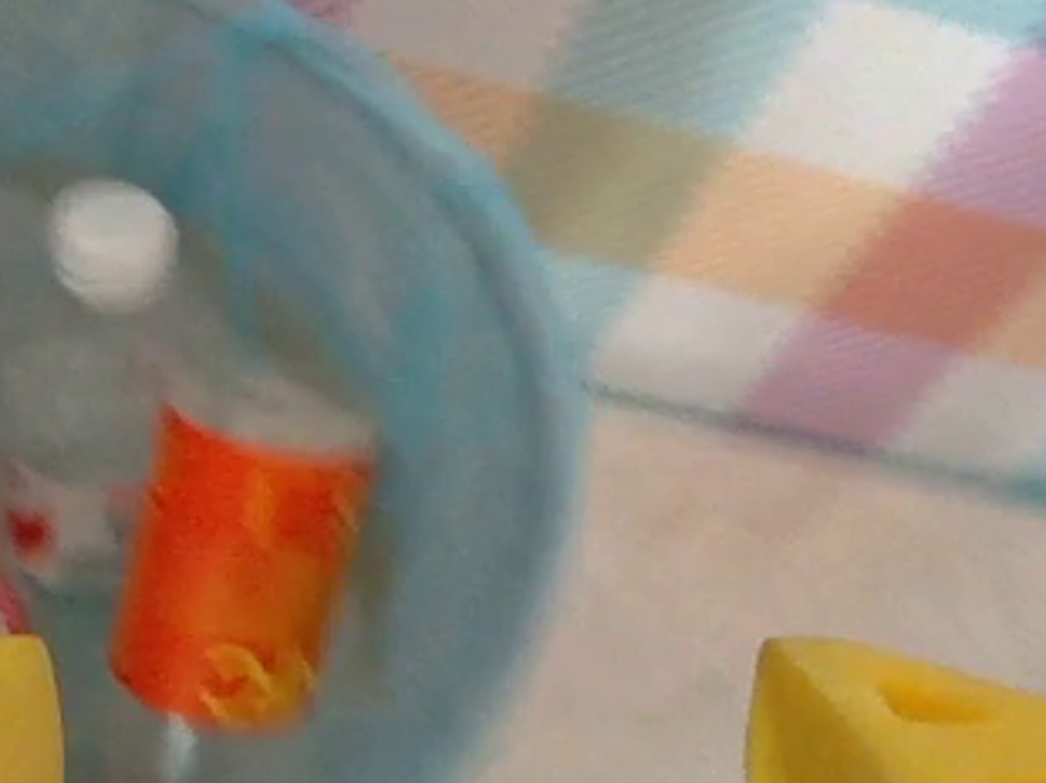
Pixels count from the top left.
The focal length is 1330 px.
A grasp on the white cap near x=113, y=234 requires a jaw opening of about 3 cm.
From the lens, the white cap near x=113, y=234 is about 36 cm away.
